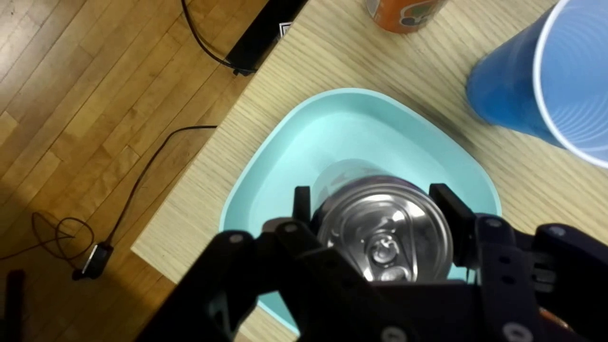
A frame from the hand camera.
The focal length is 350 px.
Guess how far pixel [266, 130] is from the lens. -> 28.5 cm.
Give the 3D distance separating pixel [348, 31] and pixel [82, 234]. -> 115.1 cm.
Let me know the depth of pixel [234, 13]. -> 96.5 cm.
